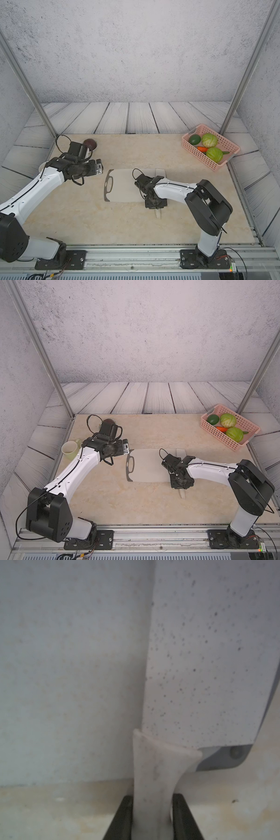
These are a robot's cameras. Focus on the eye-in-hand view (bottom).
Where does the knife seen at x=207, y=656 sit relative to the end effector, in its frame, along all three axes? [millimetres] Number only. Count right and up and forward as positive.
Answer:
23, 75, 3
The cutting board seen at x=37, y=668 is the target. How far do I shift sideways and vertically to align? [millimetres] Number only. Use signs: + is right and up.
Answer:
-46, 72
